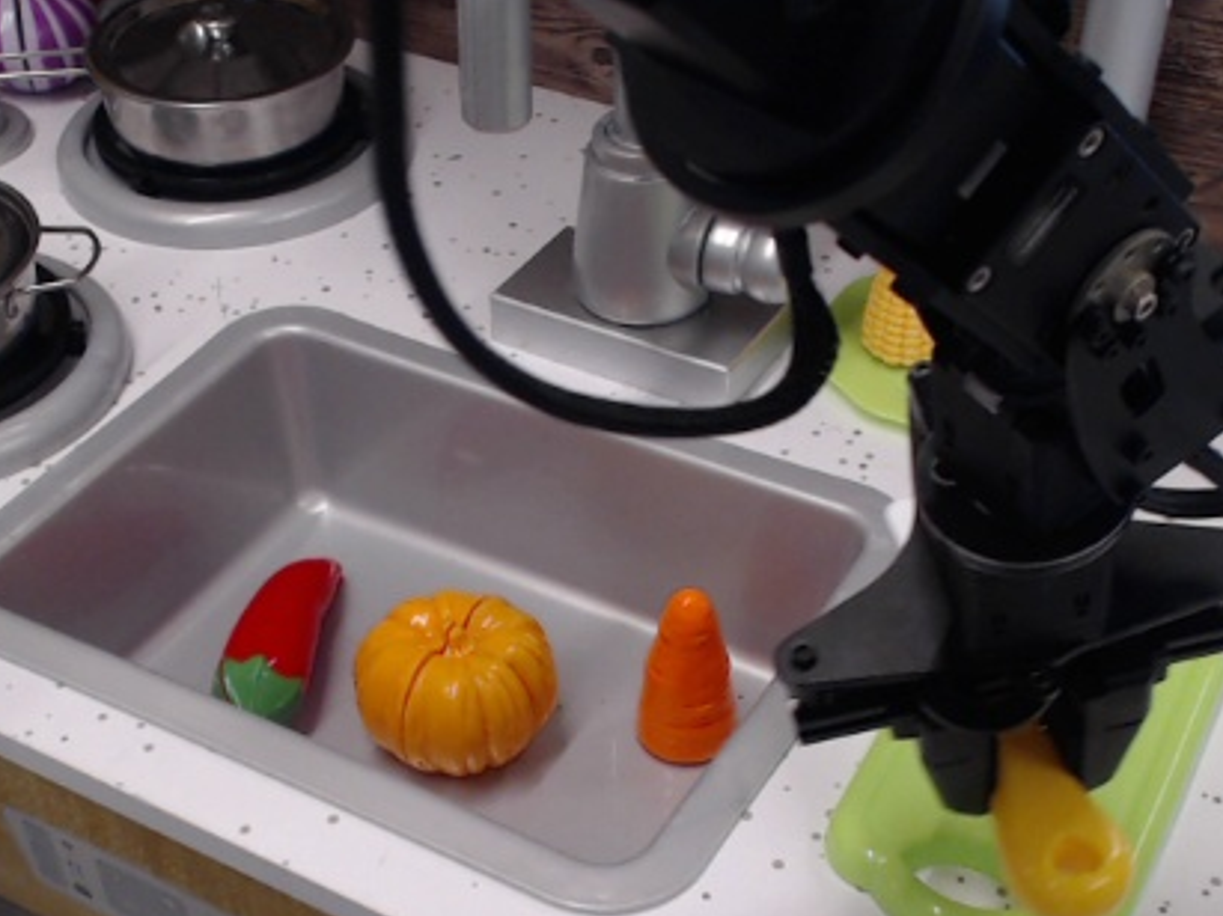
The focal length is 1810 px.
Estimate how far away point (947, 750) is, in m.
0.391
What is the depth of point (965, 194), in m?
0.250
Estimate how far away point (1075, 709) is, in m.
0.416
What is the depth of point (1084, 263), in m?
0.262
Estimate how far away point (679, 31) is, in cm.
18.7
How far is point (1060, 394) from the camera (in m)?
0.301
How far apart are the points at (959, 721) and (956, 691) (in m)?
0.006
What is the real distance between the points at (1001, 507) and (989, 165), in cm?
9.1
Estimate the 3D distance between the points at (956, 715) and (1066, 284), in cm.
13.4
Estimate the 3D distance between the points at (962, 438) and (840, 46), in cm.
12.8
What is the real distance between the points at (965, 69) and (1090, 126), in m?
0.044
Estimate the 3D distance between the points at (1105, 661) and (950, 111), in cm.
19.6
